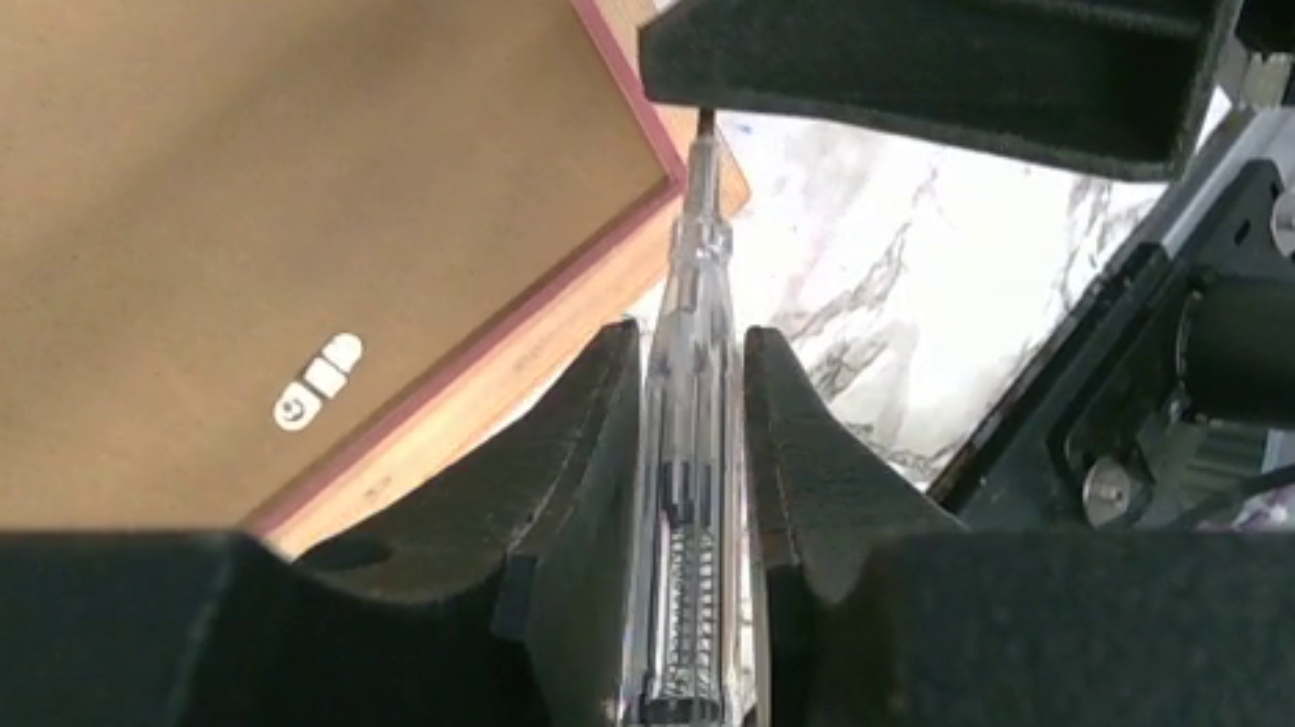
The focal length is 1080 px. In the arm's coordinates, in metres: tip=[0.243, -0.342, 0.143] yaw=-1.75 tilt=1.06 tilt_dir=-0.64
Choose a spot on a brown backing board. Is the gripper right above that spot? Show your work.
Brown backing board: at (221, 92)
Spot straight below the gripper: (693, 351)
Gap right in the picture: about -0.034 m
Gap up in the picture: about 0.046 m
Picture right, in the arm's axes = (cos(yaw), sin(yaw)) = (cos(-1.75), sin(-1.75)) = (-0.178, -0.984)
Picture up, in the arm's axes = (-sin(yaw), cos(yaw)) = (0.984, -0.178)
Move = gap right * picture right + gap up * picture up = -0.034 * (-0.178, -0.984) + 0.046 * (0.984, -0.178) = (0.051, 0.025) m
Goal = tip + move = (0.243, -0.342) + (0.051, 0.025) = (0.294, -0.317) m
Length of the move = sqrt(0.051^2 + 0.025^2) = 0.057 m
Lined up (within 0.02 m)? 0.057 >= 0.02, so no
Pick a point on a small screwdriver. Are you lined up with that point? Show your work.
Small screwdriver: at (681, 643)
Spot straight below the gripper: (693, 351)
Gap right in the picture: about -0.014 m
Gap up in the picture: about -0.032 m
Picture right, in the arm's axes = (cos(yaw), sin(yaw)) = (cos(-1.75), sin(-1.75)) = (-0.178, -0.984)
Picture up, in the arm's axes = (-sin(yaw), cos(yaw)) = (0.984, -0.178)
Move = gap right * picture right + gap up * picture up = -0.014 * (-0.178, -0.984) + (-0.032) * (0.984, -0.178) = (-0.029, 0.019) m
Goal = tip + move = (0.243, -0.342) + (-0.029, 0.019) = (0.214, -0.323) m
Length of the move = sqrt((-0.029)^2 + 0.019^2) = 0.035 m
Lined up (within 0.02 m)? 0.035 >= 0.02, so no
